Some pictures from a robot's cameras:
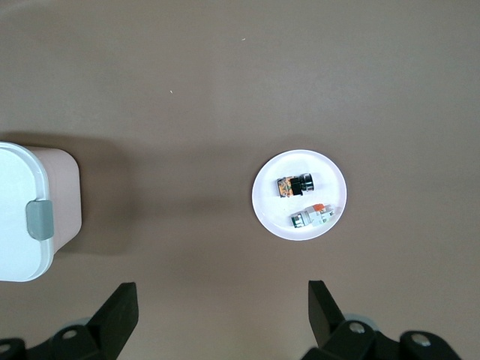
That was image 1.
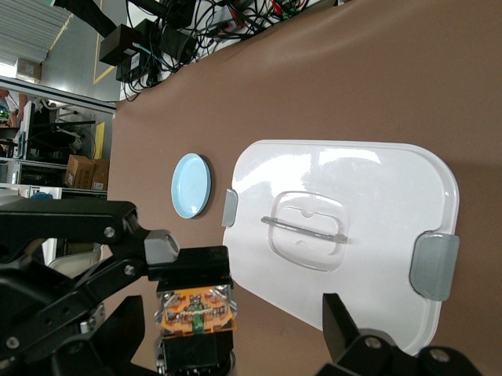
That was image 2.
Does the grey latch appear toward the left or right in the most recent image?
right
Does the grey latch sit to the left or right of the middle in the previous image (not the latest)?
left
